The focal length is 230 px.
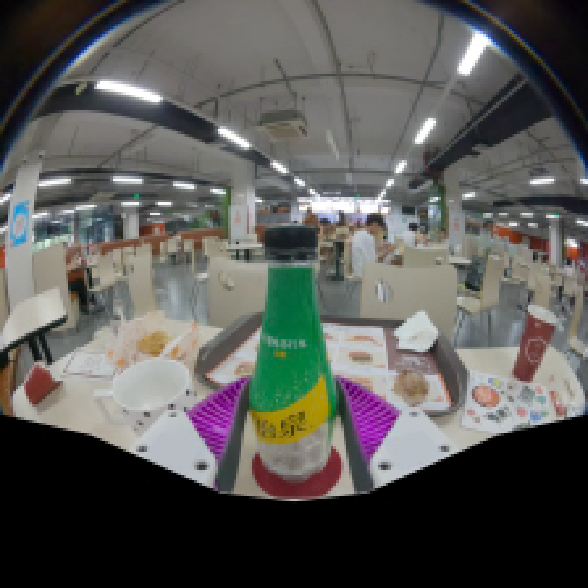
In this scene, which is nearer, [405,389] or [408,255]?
[405,389]

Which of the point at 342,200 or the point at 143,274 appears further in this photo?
the point at 342,200

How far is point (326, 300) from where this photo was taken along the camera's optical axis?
317.8 cm

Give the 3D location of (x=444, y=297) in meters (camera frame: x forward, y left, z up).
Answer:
(0.608, -0.469, -0.016)

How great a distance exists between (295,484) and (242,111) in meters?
5.128

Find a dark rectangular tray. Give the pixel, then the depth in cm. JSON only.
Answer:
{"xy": [444, 366], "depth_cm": 29.7}

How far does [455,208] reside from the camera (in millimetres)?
5007

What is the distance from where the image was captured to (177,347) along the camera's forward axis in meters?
0.310

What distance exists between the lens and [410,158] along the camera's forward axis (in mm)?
5151

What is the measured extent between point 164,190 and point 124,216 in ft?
5.401

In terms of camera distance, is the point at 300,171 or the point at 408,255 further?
the point at 300,171

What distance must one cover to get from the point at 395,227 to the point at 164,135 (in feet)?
23.351

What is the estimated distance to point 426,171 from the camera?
201.52 inches

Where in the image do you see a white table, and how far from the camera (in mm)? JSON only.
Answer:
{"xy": [460, 421], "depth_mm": 197}

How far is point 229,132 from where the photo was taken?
10.314ft

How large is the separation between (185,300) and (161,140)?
12.970 ft

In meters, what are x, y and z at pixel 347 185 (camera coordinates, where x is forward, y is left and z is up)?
(6.891, -1.739, 3.576)

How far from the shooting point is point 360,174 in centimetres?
661.0

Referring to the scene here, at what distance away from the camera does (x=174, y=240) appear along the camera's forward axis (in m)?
6.165
